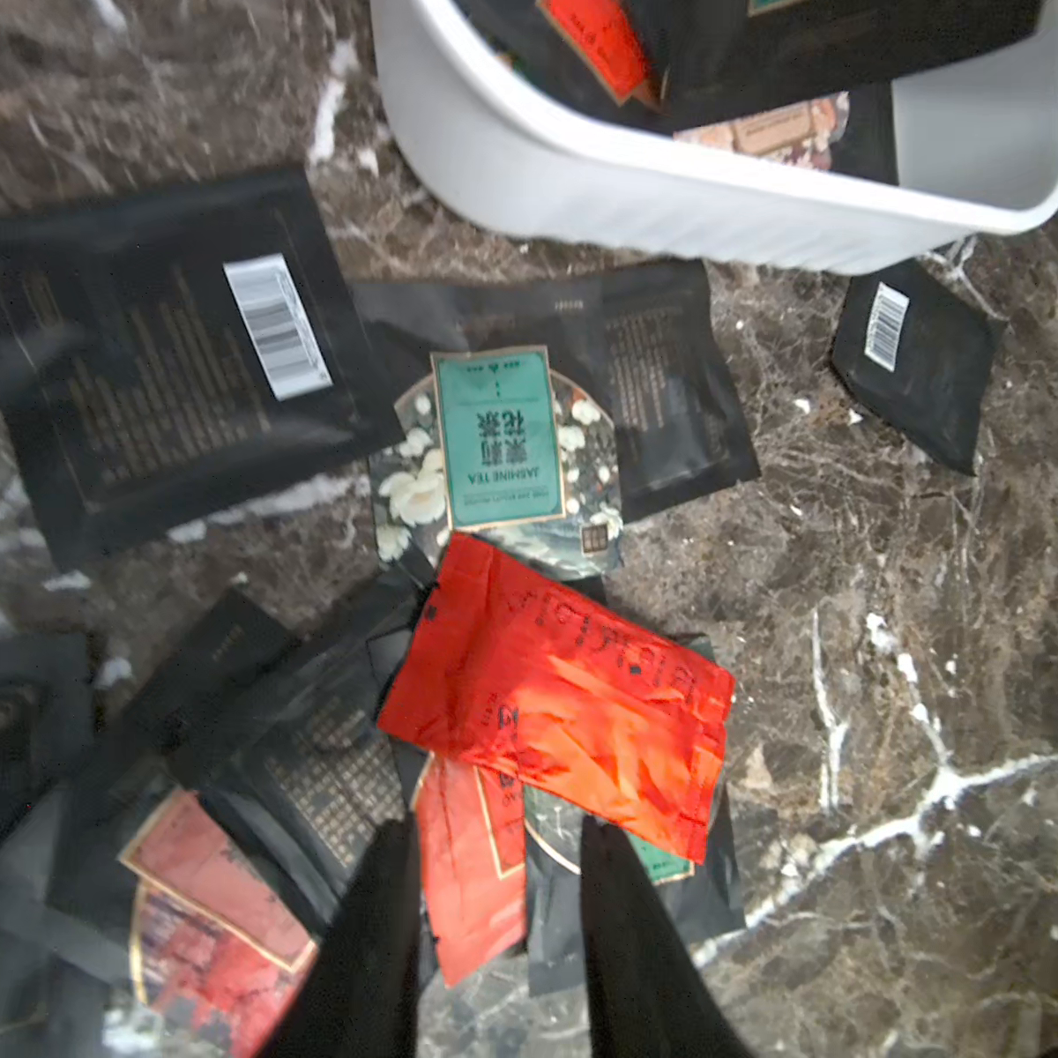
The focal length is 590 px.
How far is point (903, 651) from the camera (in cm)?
24.6
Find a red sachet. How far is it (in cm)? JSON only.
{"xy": [534, 689], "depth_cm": 16.0}
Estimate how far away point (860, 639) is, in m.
0.24
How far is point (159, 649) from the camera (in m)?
0.15
